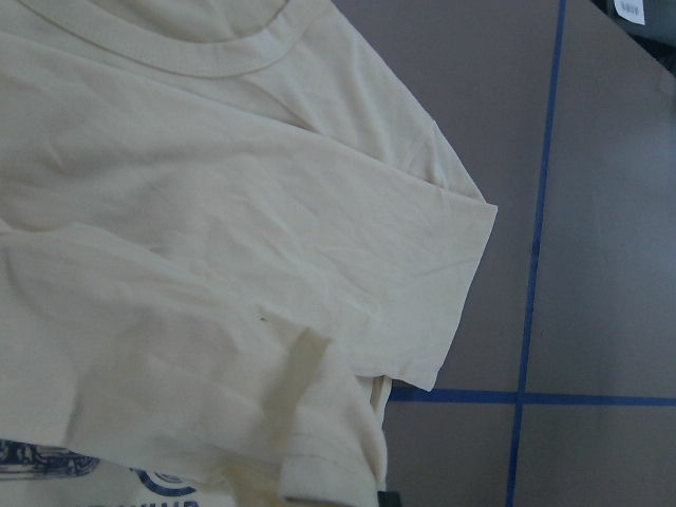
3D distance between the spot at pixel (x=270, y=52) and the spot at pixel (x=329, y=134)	5.9 centimeters
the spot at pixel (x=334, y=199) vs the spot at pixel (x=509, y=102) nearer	The spot at pixel (x=334, y=199)
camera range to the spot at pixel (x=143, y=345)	20.8 centimeters
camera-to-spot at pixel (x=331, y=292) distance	30.6 centimeters
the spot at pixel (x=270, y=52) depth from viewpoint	28.8 centimeters
